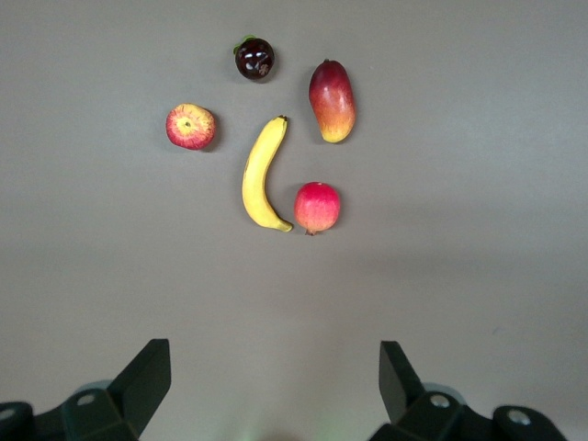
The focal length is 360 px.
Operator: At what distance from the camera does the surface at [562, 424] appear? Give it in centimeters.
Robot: 67.9 cm
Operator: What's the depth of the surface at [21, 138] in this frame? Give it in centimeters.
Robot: 61.9 cm
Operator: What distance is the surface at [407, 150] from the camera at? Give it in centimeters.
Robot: 59.7 cm
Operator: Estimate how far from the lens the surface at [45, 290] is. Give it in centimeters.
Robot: 67.1 cm
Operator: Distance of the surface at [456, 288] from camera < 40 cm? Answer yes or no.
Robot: no
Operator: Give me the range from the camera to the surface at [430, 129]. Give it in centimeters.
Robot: 58.9 cm
